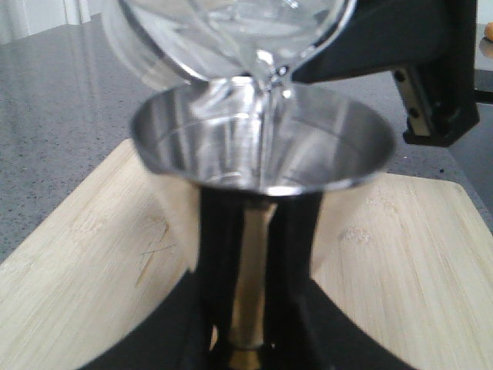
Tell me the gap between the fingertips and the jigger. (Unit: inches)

2.9 in

